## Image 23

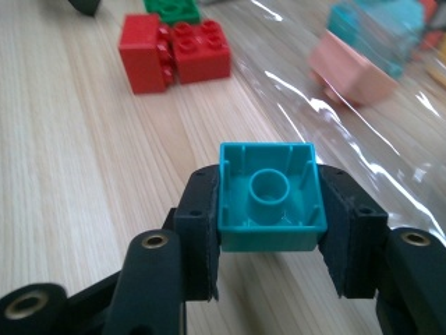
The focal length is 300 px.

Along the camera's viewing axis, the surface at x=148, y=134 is 16.4 cm out.
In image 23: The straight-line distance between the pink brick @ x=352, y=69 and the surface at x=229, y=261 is 10.7 cm.
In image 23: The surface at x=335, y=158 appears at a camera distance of 15.1 cm.
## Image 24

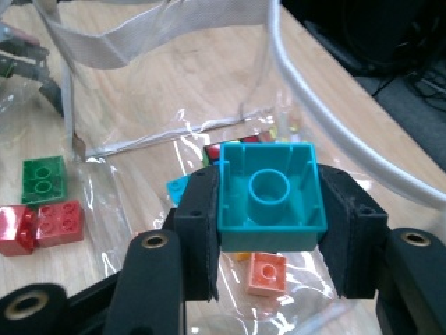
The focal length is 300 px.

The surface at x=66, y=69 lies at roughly 21.3 cm from the camera.
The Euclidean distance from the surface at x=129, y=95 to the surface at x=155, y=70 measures 6.0 cm.
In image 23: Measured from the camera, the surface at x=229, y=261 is 12.5 cm away.
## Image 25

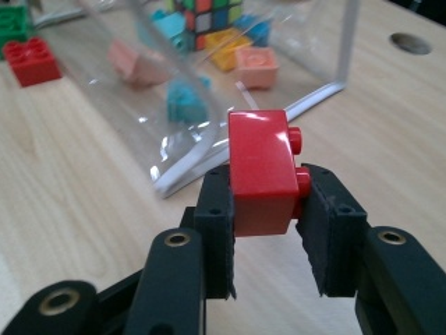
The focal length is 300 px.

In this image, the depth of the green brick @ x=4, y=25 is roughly 26.9 cm.
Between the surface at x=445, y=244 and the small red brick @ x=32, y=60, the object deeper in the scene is the small red brick @ x=32, y=60.
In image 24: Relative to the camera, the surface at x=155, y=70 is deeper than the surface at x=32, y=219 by 16.3 cm.
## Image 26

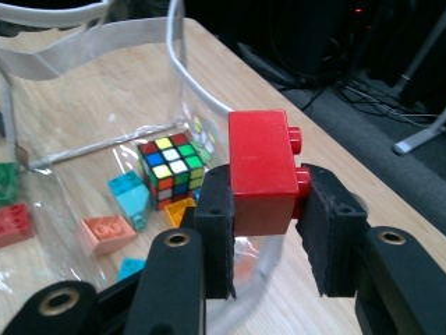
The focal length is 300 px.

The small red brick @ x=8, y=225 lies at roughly 29.4 cm from the camera.
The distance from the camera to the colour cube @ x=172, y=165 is 32.5 cm.
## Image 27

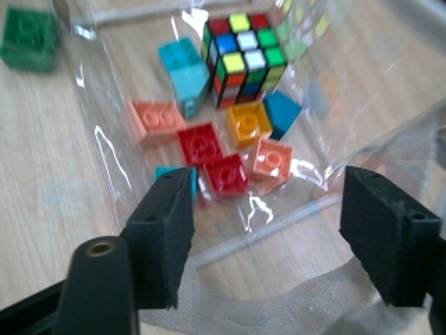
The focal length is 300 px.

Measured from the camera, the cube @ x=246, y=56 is 24.2 cm away.
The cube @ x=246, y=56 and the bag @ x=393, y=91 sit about 20.2 cm from each other.
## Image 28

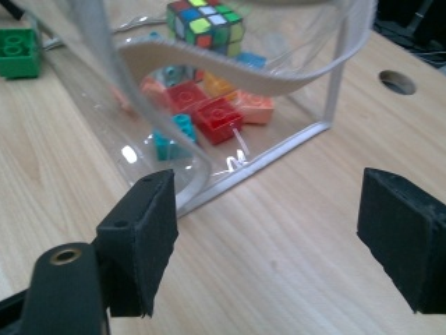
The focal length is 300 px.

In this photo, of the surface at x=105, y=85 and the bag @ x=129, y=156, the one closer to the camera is the bag @ x=129, y=156.
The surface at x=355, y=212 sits 24.8 cm from the camera.
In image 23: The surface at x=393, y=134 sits 15.8 cm from the camera.
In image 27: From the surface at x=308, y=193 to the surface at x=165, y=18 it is 22.4 cm.
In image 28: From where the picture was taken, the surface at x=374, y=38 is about 43.5 cm away.
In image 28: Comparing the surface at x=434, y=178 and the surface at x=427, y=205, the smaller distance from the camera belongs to the surface at x=427, y=205.
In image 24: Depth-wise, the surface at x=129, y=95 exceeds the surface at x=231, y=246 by 29.7 cm.
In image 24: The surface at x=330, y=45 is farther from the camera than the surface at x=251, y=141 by 140.5 cm.
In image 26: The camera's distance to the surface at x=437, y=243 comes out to 39.2 cm.
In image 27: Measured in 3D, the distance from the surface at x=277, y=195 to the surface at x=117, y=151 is 14.2 cm.
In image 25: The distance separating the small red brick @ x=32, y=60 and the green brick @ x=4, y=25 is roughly 5.6 cm.
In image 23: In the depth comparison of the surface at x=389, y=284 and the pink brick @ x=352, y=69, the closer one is the surface at x=389, y=284.
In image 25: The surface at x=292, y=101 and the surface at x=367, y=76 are 9.9 cm apart.
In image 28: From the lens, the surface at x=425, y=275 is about 6.5 cm away.
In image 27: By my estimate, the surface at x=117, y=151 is 26.0 cm from the camera.
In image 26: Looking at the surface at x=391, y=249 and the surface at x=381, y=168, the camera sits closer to the surface at x=391, y=249.
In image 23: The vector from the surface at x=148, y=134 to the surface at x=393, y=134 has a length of 13.2 cm.
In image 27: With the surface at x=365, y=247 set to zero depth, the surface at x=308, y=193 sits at 19.4 cm.
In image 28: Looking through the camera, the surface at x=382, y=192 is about 8.2 cm away.
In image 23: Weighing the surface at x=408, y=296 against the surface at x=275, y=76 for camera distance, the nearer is the surface at x=408, y=296.
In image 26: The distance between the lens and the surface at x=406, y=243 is 6.4 cm.
